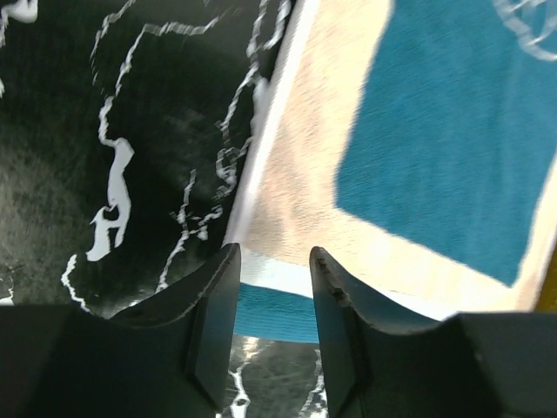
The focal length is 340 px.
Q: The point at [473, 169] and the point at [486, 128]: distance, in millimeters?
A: about 35mm
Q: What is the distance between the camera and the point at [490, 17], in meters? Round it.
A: about 0.25m
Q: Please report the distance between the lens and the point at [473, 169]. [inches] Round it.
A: about 10in
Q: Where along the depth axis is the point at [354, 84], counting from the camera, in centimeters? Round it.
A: about 19cm
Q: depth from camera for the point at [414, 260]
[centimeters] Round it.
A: about 24cm
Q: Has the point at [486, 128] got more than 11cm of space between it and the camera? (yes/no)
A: yes
